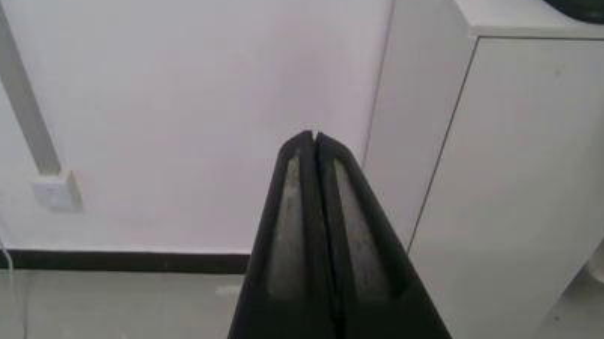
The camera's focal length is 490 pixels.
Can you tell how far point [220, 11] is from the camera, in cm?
Roughly 65.0 cm.

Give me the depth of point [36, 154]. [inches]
Close to 30.3 in.

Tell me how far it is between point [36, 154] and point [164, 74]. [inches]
Approximately 10.4 in.

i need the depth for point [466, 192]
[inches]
That's 20.5 in.

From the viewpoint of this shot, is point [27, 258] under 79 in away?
Yep.

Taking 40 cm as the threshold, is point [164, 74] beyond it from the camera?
Yep.

